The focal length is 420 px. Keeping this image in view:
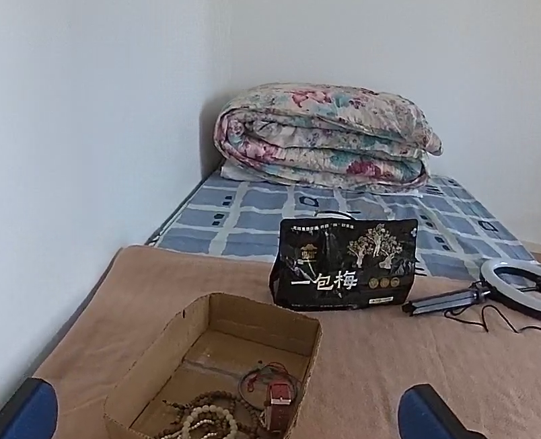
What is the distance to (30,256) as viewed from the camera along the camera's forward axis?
1.528ft

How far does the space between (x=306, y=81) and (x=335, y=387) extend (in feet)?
4.78

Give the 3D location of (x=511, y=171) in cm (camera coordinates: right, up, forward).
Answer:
(115.5, 25.9, 174.6)

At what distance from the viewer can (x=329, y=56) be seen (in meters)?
1.66

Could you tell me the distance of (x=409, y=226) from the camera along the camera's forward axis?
65.0 centimetres

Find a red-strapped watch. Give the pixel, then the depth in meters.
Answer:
(278, 403), 0.382 meters

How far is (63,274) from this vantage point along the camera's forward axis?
0.55 meters

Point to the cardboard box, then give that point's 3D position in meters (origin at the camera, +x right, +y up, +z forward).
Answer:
(149, 381), at (-0.134, -0.180, 0.424)

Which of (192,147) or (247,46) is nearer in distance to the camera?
(192,147)

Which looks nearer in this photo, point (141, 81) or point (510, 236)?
point (141, 81)

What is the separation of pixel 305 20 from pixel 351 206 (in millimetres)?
899

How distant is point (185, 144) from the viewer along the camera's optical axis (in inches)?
44.44

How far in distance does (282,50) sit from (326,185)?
2.254 ft

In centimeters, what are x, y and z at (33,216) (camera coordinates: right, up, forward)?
(-30.0, 1.0, 47.0)

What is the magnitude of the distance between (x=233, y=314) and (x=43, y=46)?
1.452 ft

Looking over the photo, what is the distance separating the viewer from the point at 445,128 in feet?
5.63

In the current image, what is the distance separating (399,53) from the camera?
1625 millimetres

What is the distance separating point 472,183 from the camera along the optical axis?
5.869ft

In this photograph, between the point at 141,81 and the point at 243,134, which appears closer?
the point at 141,81
